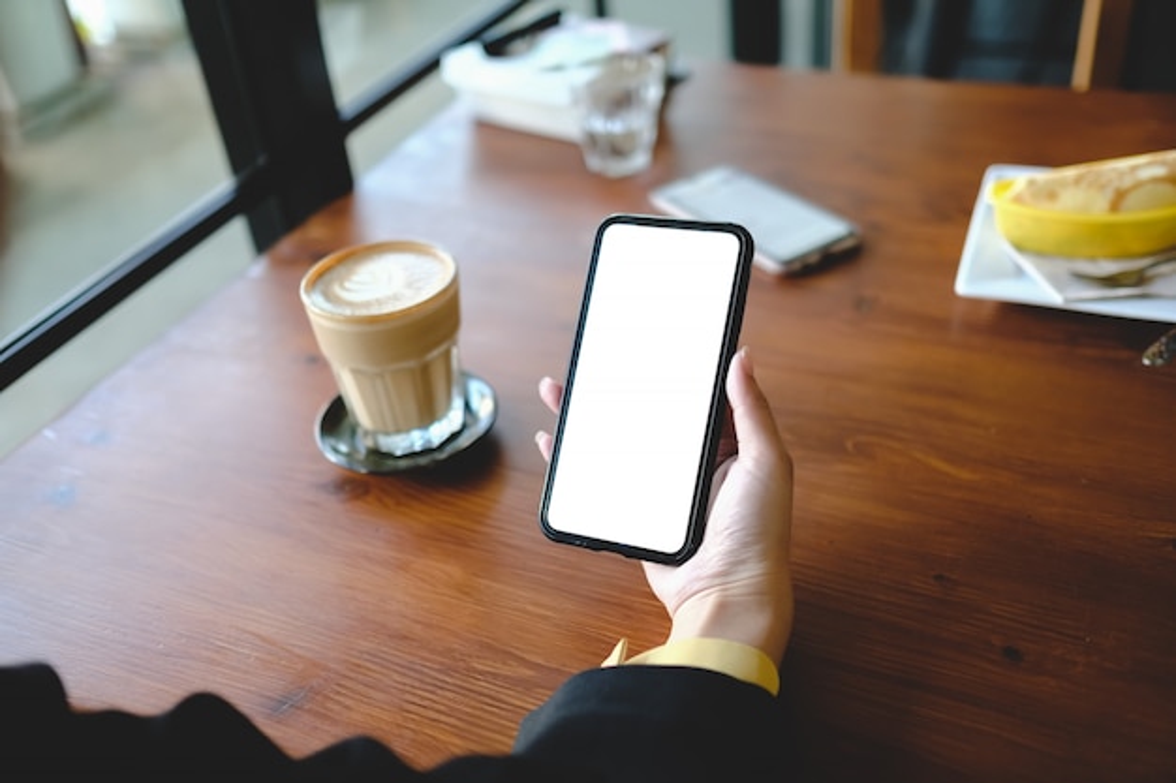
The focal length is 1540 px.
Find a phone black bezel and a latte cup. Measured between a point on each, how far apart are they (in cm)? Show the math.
Phone black bezel: at (716, 391), depth: about 69.5 cm
Latte cup: at (391, 340), depth: about 75.1 cm
Difference in the image plane: about 15.6 cm
Depth difference = 75.1 - 69.5 = 5.6 cm
Distance = sqrt(difference in the image plane^2 + depth difference^2) = sqrt(15.6^2 + 5.6^2) = 16.6 cm
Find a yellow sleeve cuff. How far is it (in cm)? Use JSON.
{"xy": [705, 658], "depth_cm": 64.0}
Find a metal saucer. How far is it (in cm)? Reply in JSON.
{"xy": [382, 462], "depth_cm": 78.2}
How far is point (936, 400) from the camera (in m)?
0.789
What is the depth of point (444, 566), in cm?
72.4
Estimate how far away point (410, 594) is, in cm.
71.1
